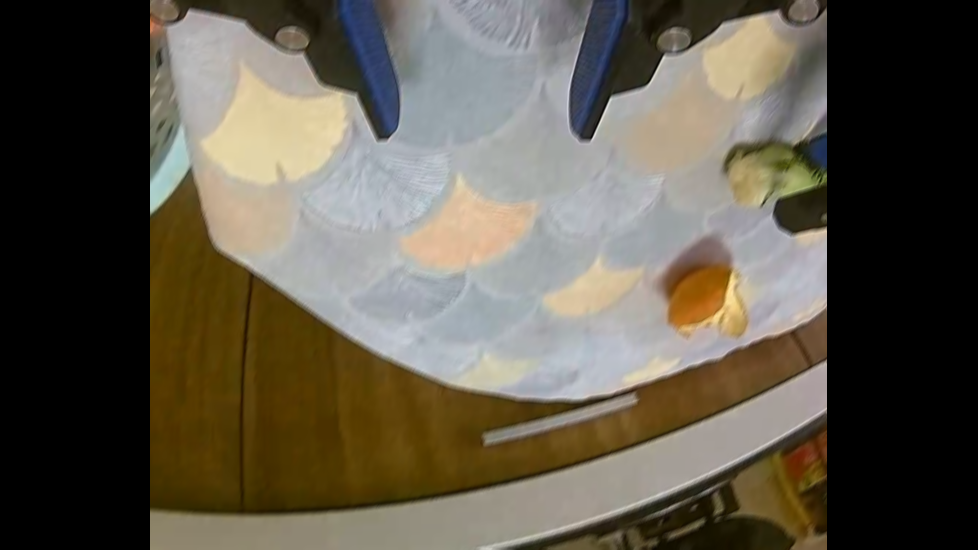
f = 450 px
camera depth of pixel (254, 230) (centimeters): 16.9
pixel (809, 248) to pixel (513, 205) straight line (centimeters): 26.2
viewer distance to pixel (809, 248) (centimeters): 29.1
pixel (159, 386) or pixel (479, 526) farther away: pixel (159, 386)
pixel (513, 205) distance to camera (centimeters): 18.9
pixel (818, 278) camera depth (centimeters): 33.3
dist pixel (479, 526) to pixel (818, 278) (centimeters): 36.2
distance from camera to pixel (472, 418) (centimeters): 39.2
